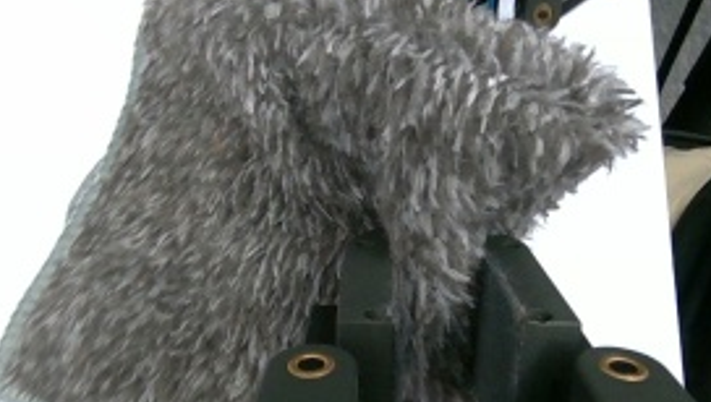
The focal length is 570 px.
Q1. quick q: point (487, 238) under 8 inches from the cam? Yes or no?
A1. Yes.

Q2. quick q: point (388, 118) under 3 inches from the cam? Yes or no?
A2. No.

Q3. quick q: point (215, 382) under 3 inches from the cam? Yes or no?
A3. No.

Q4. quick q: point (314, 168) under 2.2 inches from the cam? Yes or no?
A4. No.

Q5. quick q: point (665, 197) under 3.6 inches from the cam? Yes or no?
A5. No.

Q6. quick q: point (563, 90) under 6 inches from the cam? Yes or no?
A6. Yes.

